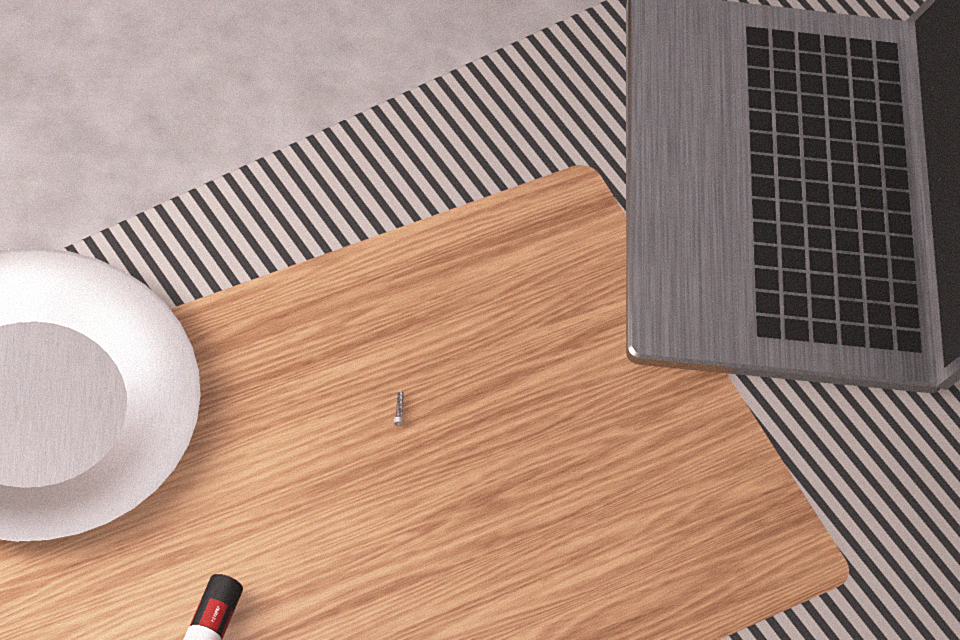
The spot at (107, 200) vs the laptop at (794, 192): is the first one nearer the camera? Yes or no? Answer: No.
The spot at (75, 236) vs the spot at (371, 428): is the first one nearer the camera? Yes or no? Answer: No.
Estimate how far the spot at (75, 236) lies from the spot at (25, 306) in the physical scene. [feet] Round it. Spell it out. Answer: Three feet.
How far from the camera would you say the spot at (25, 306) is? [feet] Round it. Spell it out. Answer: Five feet.
